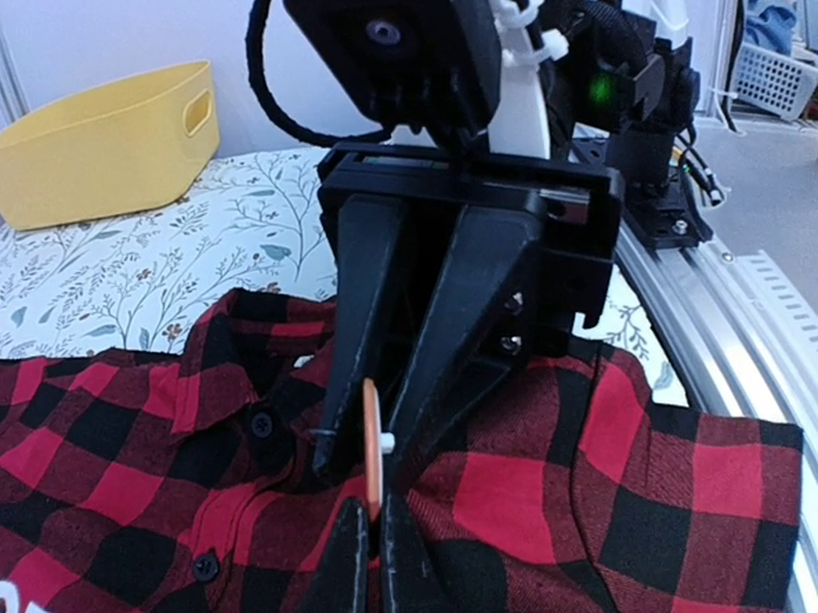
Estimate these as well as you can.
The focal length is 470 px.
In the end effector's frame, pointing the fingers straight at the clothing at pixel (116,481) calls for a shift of 13.6 cm left and 10.2 cm down.
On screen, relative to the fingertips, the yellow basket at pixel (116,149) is higher.
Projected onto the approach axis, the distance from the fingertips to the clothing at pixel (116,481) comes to 7.9 cm.
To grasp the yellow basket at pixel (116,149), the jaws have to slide left.
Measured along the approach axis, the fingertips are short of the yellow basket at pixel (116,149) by 35.0 cm.
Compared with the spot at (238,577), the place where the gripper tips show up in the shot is higher.
